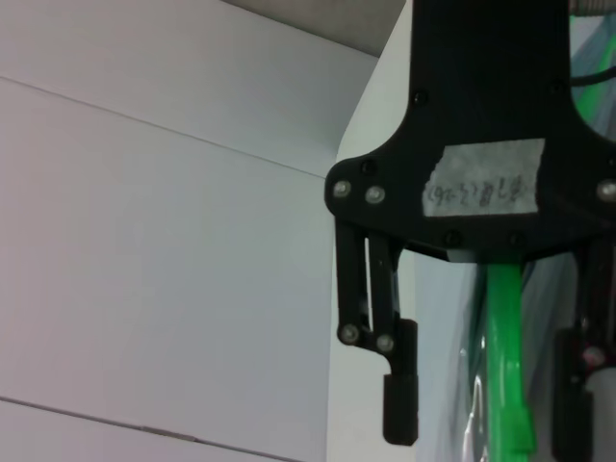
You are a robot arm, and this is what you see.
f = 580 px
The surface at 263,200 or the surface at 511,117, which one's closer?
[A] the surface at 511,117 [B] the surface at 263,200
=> [A] the surface at 511,117
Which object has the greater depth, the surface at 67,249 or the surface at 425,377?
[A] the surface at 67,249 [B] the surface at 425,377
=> [A] the surface at 67,249
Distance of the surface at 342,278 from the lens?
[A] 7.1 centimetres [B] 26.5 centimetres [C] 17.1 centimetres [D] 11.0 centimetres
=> [C] 17.1 centimetres
